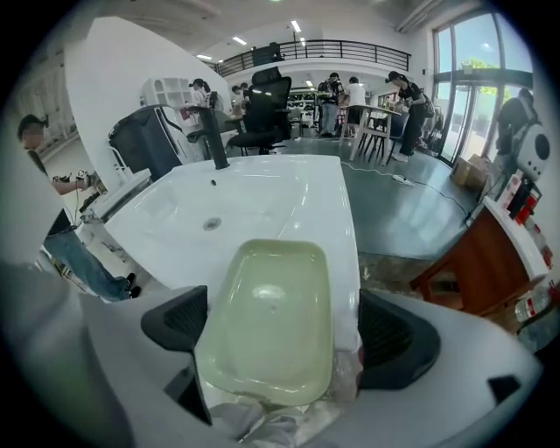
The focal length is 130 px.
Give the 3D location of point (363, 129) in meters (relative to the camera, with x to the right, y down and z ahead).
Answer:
(1.022, -1.195, 1.272)

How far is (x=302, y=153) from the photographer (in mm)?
1878

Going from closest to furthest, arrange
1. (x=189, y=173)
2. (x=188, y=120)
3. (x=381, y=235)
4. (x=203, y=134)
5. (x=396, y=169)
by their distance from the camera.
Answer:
(x=203, y=134)
(x=189, y=173)
(x=381, y=235)
(x=396, y=169)
(x=188, y=120)

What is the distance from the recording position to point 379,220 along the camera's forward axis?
82.4cm

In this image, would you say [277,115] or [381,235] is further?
[277,115]

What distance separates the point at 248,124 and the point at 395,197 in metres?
1.742

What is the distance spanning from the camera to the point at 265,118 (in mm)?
1203

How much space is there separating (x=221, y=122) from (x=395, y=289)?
1907mm

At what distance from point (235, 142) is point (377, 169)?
5.488ft

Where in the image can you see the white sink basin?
(262, 189)

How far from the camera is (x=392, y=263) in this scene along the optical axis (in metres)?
0.614

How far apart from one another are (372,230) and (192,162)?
1.922m

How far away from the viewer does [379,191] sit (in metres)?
1.057

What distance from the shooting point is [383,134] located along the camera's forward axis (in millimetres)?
1215

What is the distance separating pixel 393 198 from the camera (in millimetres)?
979

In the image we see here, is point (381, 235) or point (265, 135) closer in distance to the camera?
point (381, 235)

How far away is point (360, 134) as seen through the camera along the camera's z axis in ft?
4.302

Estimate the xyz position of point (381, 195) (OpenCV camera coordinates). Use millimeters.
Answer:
(897, -266, 1011)
